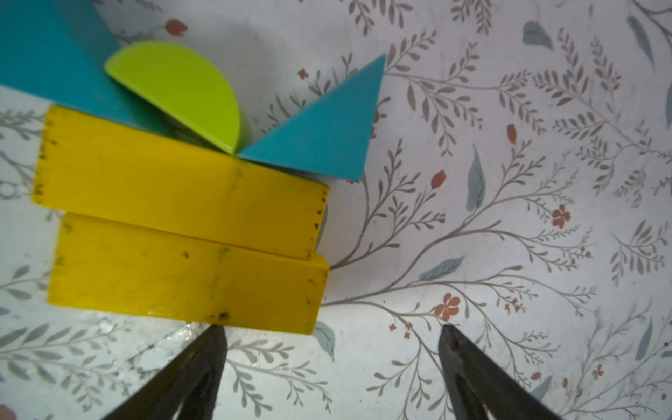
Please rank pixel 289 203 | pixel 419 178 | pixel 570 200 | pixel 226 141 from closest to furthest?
pixel 226 141 → pixel 289 203 → pixel 419 178 → pixel 570 200

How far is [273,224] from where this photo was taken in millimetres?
90

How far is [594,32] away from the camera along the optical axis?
134mm

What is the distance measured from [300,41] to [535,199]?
6.00 inches

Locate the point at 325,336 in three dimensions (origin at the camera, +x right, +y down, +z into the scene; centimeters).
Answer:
(-0.4, 6.1, 11.8)

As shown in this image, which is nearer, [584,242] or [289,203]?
[289,203]

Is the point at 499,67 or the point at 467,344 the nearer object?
the point at 467,344

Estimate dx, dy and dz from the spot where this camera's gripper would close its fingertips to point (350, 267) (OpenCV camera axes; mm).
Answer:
(8, -22, 21)

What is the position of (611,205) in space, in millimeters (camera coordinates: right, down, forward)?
(186, 0, 156)

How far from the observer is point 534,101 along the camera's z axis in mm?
130

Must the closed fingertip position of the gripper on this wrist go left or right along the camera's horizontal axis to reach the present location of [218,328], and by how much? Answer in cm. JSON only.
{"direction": "left", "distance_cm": 4.5}

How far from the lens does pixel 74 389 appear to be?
0.093 m

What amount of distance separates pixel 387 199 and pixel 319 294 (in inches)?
2.09

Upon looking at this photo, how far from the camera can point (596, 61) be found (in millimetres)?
137

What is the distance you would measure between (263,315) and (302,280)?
2.0 centimetres

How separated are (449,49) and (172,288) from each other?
0.502 feet

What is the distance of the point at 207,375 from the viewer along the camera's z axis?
3.25 inches

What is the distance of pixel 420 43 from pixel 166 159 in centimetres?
11.7

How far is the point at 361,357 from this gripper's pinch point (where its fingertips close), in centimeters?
4.1

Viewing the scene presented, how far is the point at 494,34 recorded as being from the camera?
0.119 m

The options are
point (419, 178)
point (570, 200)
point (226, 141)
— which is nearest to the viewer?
point (226, 141)

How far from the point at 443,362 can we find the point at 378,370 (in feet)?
0.156

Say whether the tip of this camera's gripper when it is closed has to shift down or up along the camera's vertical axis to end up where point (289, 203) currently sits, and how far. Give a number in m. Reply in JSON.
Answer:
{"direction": "up", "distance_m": 0.051}

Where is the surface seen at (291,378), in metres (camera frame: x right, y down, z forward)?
(-0.021, 0.080, 0.116)

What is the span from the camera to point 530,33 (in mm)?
124

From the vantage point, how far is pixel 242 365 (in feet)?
0.359
